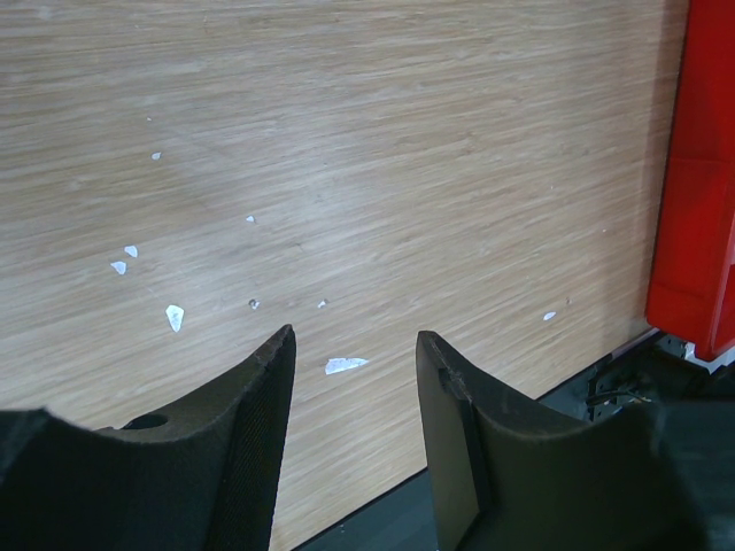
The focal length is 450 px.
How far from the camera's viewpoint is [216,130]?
9.55 inches

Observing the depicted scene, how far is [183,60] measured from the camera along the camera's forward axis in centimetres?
22.6

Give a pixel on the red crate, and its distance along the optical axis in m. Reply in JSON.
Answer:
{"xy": [689, 172], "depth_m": 0.455}

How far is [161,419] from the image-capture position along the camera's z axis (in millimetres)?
74

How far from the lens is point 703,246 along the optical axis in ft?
1.51

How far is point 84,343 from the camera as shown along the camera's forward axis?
9.40 inches

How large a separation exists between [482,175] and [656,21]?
0.777 ft

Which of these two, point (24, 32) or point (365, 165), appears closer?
point (24, 32)

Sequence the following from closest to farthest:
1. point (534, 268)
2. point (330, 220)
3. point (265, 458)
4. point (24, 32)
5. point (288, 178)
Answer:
1. point (265, 458)
2. point (24, 32)
3. point (288, 178)
4. point (330, 220)
5. point (534, 268)

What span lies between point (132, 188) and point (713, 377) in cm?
57.7

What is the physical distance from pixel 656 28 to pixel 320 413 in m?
0.45

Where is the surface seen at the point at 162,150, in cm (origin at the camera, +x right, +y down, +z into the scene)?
(-10.7, -6.6, 23.2)

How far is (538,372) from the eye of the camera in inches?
18.30

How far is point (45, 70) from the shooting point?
0.20m

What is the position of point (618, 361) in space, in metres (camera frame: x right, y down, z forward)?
(0.300, 0.100, 0.537)

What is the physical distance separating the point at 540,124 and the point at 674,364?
1.142 feet

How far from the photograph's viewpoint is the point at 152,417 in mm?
77

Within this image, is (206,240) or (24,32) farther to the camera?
(206,240)
